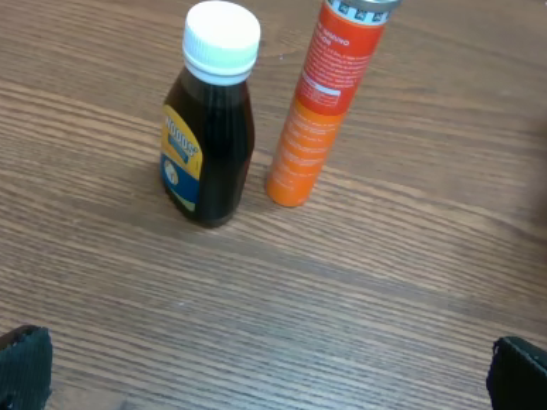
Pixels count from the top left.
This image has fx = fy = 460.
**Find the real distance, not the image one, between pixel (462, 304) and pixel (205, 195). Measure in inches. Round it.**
6

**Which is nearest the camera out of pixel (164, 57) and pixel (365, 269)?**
pixel (365, 269)

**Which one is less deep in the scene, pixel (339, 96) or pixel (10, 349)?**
pixel (10, 349)

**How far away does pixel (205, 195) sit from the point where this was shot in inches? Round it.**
9

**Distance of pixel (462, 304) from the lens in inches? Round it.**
10

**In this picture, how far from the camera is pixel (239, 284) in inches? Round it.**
9

